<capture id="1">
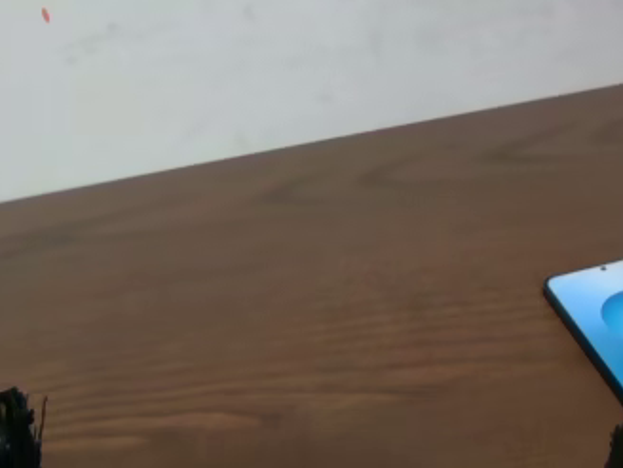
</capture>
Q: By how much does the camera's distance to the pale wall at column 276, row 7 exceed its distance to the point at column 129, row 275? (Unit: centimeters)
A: about 8.7 centimetres
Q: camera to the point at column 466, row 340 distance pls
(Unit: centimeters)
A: about 34.5 centimetres
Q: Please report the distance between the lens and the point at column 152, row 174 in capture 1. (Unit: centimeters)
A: about 62.6 centimetres
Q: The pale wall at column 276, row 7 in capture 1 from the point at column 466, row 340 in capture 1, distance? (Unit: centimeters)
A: about 35.7 centimetres
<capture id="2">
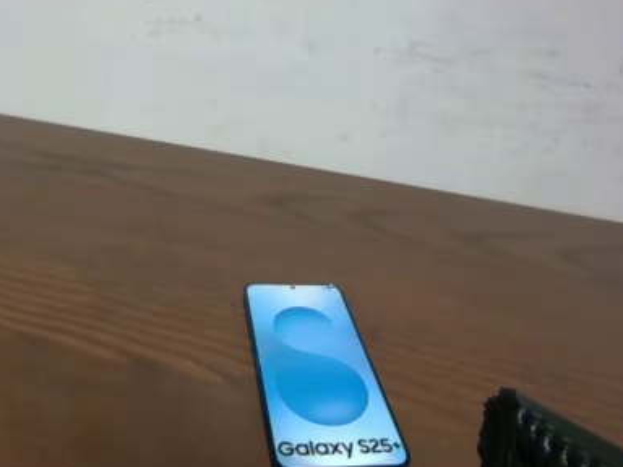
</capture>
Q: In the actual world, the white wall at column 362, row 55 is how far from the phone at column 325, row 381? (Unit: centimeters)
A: about 36.8 centimetres
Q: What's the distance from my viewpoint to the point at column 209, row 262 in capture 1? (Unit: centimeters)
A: about 46.3 centimetres
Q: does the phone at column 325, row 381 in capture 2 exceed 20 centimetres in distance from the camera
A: yep
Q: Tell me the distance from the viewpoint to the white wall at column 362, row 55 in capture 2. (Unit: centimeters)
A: about 56.4 centimetres
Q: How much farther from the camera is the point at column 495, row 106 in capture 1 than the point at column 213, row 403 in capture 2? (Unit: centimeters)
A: 31.0 centimetres
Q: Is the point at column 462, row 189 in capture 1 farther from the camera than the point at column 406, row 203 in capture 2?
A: nope
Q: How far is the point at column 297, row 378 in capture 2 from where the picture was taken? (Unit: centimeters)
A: about 32.2 centimetres
